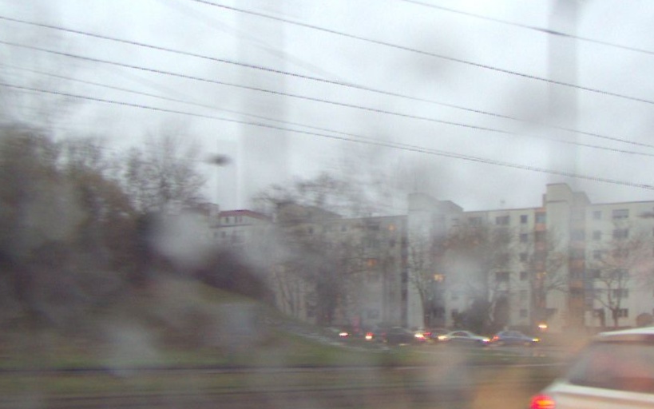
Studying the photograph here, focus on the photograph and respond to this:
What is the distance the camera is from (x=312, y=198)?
39.3m

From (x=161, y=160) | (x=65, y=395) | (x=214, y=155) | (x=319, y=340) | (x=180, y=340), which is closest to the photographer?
(x=65, y=395)

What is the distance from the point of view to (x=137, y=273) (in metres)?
42.6

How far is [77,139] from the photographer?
65.3ft

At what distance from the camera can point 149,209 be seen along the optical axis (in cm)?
4440

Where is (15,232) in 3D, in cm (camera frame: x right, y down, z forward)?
(-1441, 123, 3592)

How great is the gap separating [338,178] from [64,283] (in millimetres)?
17903

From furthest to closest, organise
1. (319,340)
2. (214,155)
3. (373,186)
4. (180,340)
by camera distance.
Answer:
(319,340) → (180,340) → (373,186) → (214,155)

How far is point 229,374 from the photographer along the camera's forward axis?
19.2 meters

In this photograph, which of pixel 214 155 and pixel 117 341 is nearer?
pixel 214 155

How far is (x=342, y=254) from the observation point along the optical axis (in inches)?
2307

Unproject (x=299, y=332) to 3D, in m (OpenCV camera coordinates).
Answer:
(-1.55, 6.87, 43.45)

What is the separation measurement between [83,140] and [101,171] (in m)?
29.5

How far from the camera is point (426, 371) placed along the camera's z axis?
804 inches

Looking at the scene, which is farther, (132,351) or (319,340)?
(319,340)

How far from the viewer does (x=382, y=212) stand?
25210 millimetres

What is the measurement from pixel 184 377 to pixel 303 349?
20553 mm

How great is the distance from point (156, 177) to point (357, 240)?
18.3m

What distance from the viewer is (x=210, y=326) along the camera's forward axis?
1499 inches

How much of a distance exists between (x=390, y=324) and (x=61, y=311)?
16905 mm

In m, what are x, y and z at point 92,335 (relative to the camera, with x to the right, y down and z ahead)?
(-10.04, 5.32, 32.75)

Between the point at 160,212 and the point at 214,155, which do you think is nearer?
the point at 214,155

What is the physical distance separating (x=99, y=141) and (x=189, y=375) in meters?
6.35
